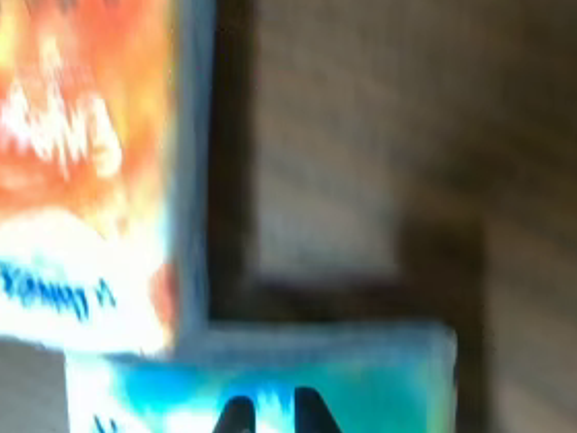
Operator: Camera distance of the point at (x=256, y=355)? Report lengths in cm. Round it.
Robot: 13
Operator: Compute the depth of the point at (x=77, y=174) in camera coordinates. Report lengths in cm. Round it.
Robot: 12
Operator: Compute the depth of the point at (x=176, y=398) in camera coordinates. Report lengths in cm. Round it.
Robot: 12
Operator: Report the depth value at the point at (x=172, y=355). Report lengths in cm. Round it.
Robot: 13
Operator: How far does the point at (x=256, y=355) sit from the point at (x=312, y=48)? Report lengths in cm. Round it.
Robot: 6
